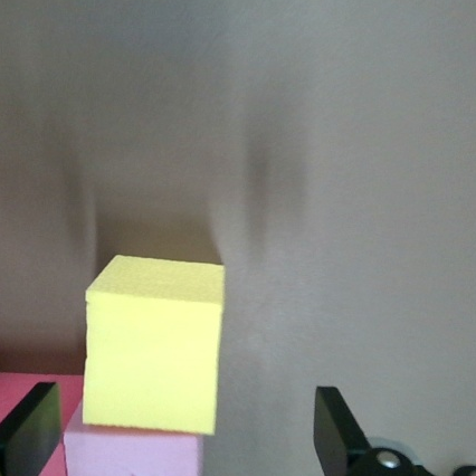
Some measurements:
Would the NumPy slice img[:, img.shape[1] // 2:] include the yellow block @ (153, 317)?
No.
Rotating the image by a half turn, which half holds the yellow block @ (153, 317), left or right?
Right.
